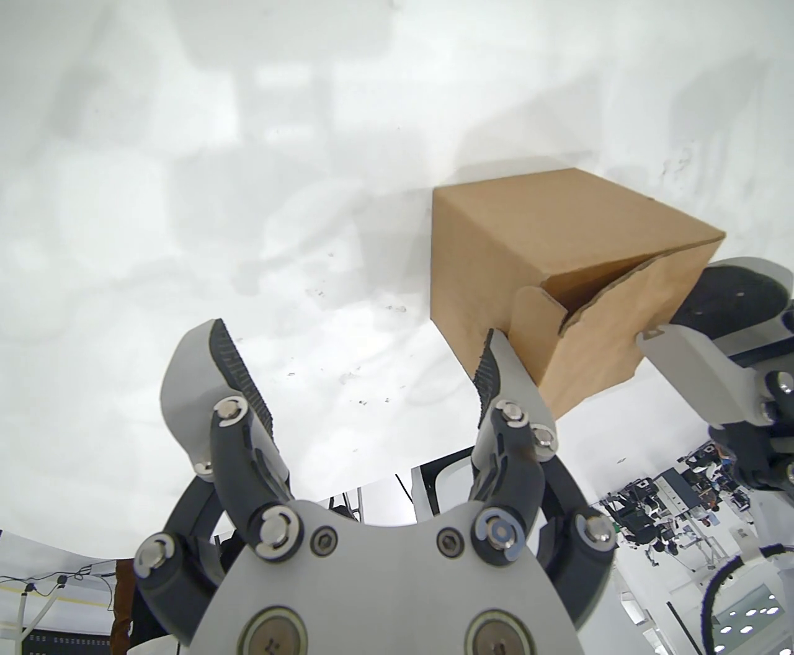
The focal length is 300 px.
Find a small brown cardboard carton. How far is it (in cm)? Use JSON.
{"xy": [572, 262], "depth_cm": 9.1}
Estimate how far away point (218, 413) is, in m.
0.07
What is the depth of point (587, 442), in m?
3.02
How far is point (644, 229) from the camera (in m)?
0.10
